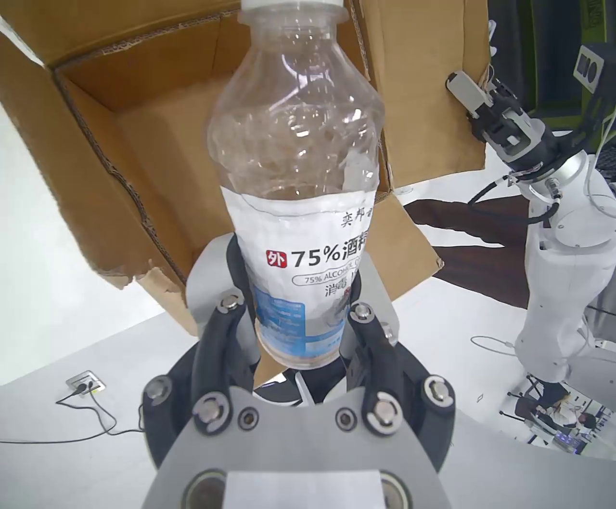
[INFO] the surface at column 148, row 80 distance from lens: 249 mm
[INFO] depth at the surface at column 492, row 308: 2195 mm
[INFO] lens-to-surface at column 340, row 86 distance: 65 mm
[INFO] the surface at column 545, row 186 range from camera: 263 mm
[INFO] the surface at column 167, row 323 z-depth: 1012 mm
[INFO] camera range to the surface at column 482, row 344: 2346 mm
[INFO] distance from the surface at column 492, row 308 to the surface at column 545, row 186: 2583 mm
